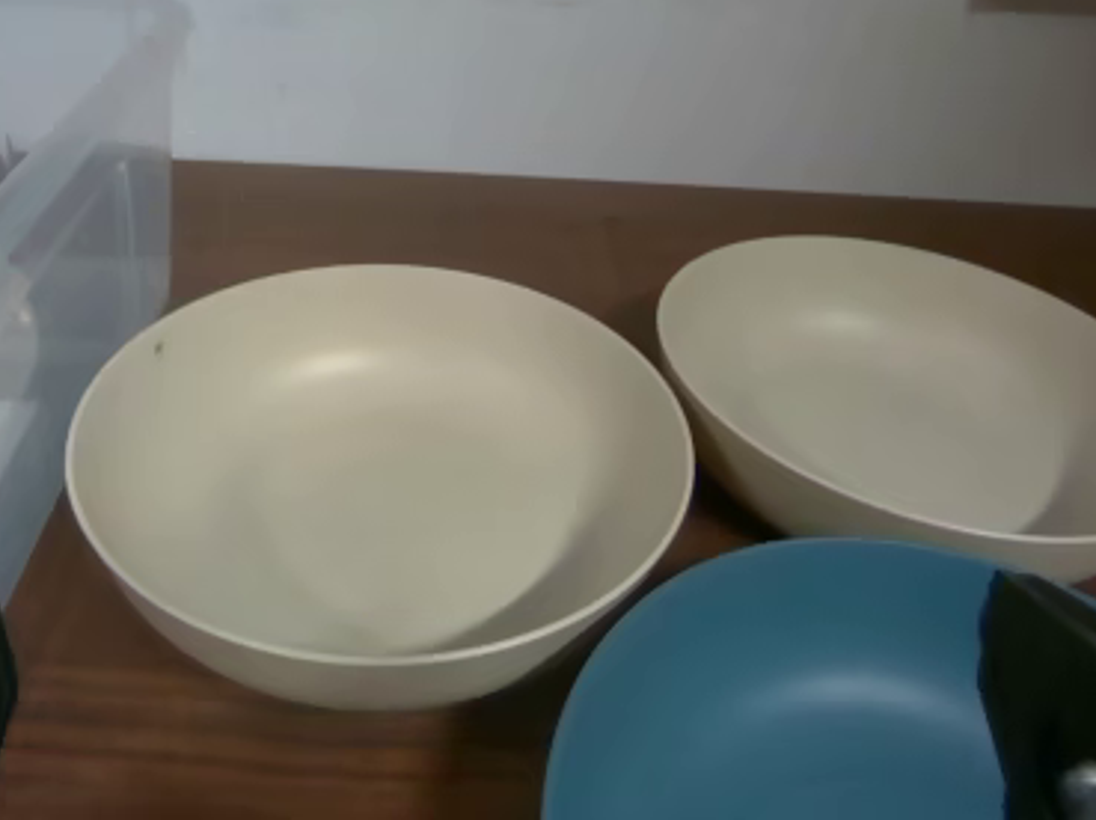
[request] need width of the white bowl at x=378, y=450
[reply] roughly 18.7 cm
